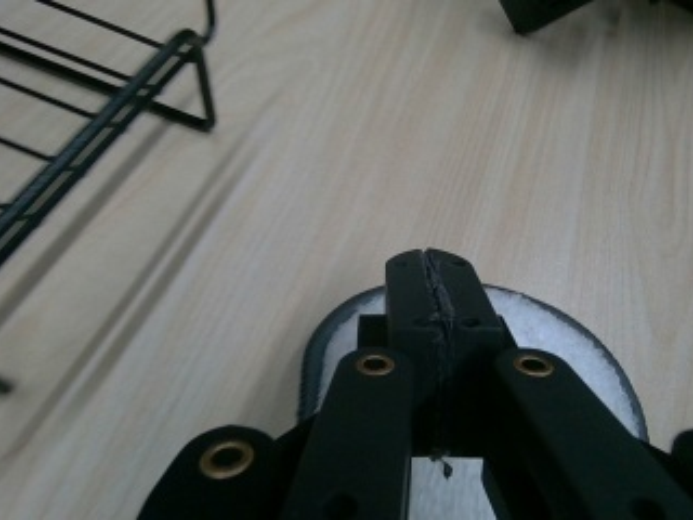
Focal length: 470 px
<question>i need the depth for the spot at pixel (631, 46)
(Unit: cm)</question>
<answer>23.7 cm</answer>
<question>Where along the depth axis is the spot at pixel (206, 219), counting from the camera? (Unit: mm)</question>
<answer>165 mm</answer>
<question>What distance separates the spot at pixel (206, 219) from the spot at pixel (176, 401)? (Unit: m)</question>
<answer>0.061 m</answer>
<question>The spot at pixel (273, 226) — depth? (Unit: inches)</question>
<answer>6.5 in</answer>
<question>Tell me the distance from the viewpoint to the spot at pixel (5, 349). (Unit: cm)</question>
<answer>13.9 cm</answer>
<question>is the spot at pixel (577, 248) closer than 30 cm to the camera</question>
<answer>Yes</answer>
